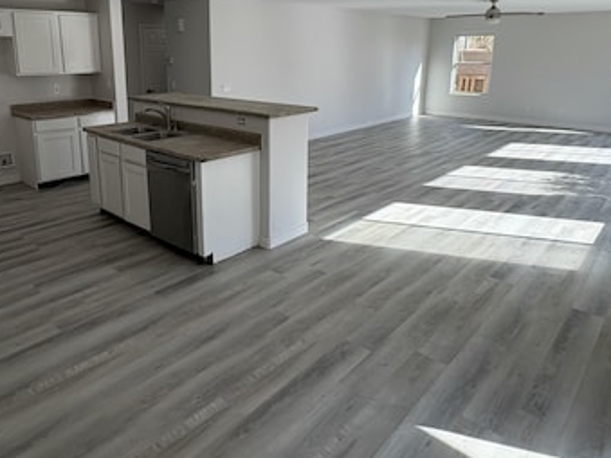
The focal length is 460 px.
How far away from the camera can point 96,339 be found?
265 centimetres

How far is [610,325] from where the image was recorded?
3.09 meters

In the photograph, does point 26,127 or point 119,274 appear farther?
point 26,127

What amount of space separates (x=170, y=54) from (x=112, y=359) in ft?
16.9

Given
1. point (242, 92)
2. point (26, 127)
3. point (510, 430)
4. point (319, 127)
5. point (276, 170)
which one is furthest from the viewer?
point (319, 127)

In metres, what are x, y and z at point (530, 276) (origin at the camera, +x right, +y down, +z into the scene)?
(1.61, 0.30, 3.64)

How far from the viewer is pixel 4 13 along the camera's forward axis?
4.33 meters

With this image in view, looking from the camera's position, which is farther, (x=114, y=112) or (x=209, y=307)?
(x=114, y=112)

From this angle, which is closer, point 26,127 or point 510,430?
point 510,430

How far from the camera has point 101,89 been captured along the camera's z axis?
558 cm

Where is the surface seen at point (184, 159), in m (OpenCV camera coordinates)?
(-0.92, -0.54, 3.33)

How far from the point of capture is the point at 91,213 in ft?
14.6

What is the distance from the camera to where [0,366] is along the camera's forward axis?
7.88 ft

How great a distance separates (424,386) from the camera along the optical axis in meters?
2.50

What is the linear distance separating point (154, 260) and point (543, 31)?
9.18 m

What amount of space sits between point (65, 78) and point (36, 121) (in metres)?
1.00

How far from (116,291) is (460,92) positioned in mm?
9630

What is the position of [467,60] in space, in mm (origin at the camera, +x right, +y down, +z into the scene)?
(3647, -3918, 10308)

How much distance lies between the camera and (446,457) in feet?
6.98

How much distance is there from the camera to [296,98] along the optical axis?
7.52 metres

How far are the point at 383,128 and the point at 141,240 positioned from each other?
6470 millimetres

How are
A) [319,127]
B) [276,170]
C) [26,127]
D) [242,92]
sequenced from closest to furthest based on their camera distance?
[276,170] < [26,127] < [242,92] < [319,127]

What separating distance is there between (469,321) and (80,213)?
11.9ft
